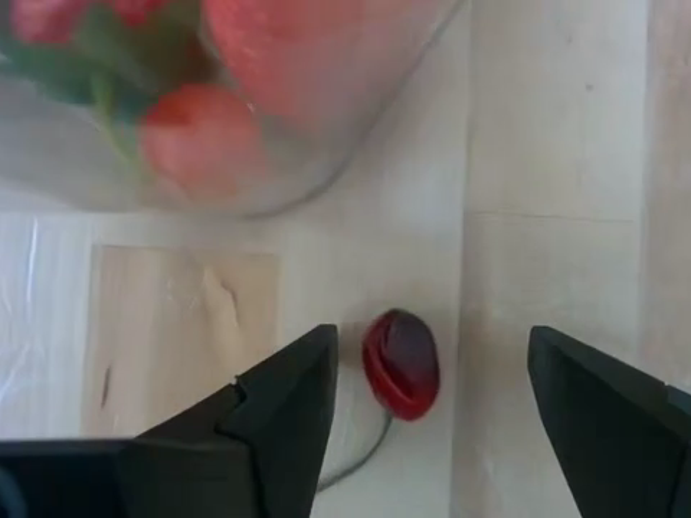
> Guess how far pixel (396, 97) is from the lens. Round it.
0.11 metres.
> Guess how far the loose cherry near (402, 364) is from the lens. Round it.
0.10 metres.
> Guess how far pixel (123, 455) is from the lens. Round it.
0.04 metres.
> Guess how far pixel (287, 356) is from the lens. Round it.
0.09 metres.
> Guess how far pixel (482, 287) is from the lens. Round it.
0.11 metres.
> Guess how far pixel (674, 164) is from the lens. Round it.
0.11 metres.
